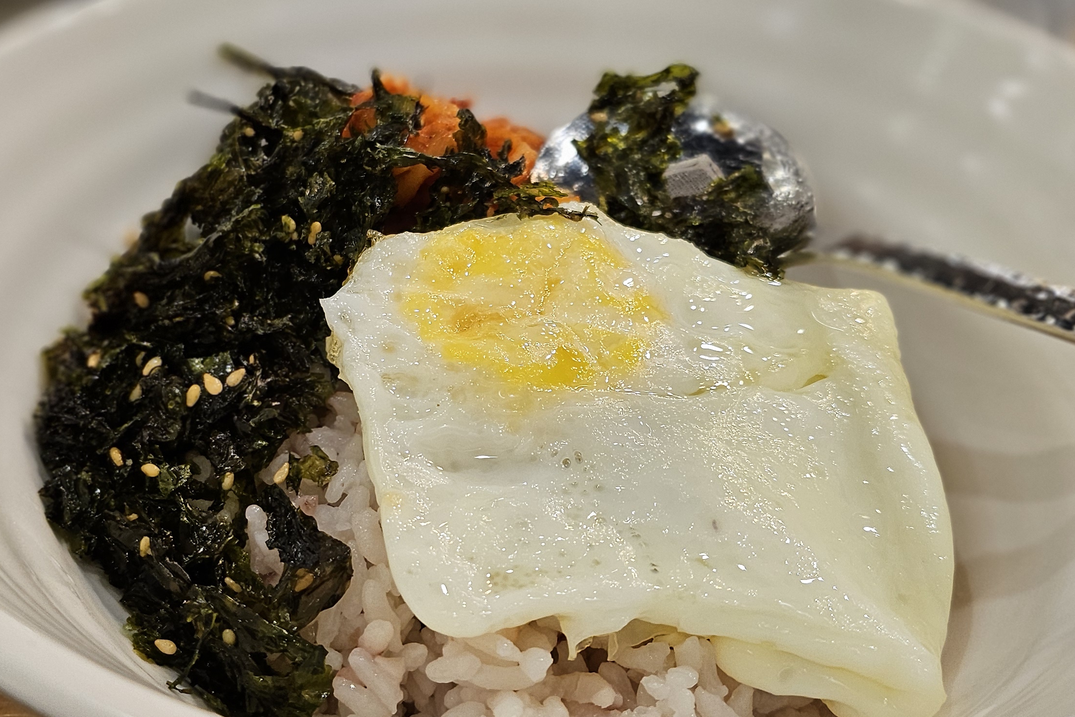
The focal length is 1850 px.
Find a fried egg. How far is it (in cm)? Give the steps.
Location: (650, 452)
Edges: (323, 306), (947, 592)
Size in the image = √((947 − 323)² + (592 − 306)²) = 686 px
True size ≈ 8.8 cm
Distance from the camera = focal length × true size ÷ size in the image = 1850 × 8.8 ÷ 686 = 23.7 cm
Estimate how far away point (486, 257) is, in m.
0.25
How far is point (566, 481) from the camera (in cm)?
23.3
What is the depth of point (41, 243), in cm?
29.0
